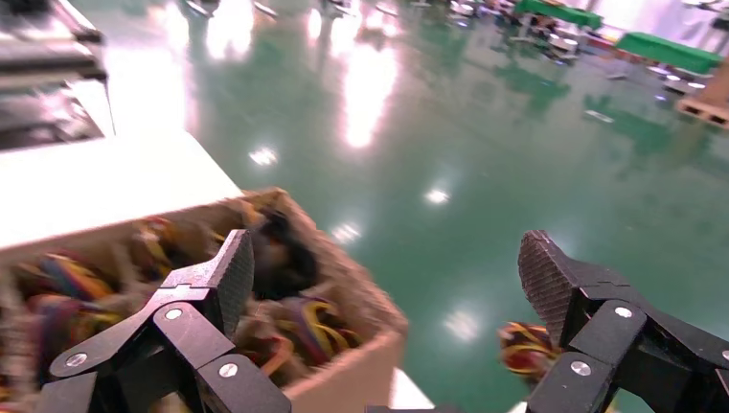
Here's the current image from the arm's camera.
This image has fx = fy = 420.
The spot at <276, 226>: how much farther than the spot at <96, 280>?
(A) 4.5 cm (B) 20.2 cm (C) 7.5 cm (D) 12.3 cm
C
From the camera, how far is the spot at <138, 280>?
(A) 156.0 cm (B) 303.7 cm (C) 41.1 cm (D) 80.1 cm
C
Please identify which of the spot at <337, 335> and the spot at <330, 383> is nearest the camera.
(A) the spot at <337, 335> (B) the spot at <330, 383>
B
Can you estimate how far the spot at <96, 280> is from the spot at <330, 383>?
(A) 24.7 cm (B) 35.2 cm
A
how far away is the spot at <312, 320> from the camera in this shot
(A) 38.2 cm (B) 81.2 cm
A
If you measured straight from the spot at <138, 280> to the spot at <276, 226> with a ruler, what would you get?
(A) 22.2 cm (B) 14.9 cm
B
